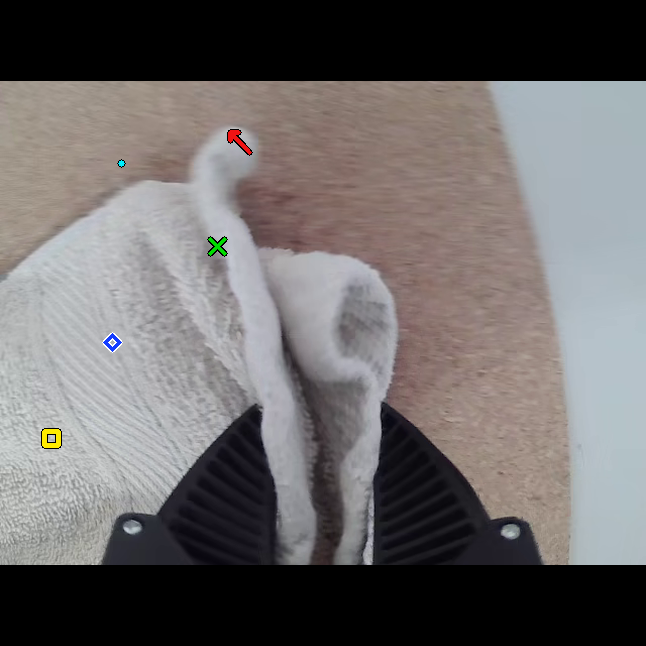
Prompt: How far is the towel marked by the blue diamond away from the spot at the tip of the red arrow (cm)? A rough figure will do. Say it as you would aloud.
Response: Six centimetres

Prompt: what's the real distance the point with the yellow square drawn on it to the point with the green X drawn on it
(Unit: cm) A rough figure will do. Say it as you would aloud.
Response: Seven centimetres

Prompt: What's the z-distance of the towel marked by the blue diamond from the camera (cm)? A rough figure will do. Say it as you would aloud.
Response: Thirteen centimetres

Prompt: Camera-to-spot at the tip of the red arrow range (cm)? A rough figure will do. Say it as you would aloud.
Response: Thirteen centimetres

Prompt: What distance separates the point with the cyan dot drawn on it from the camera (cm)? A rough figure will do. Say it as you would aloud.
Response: Thirteen centimetres

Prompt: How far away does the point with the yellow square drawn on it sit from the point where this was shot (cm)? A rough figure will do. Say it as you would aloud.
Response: Twelve centimetres

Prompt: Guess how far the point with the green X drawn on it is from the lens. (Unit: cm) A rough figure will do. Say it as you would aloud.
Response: Thirteen centimetres

